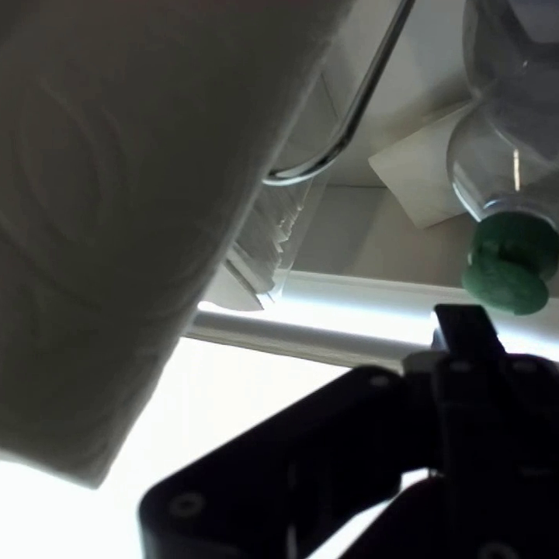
Question: Estimate the green lid at 514,257's real width, not how big it looks in the image. Report lengths in centimeters. Leave out the unit.
Answer: 2.8

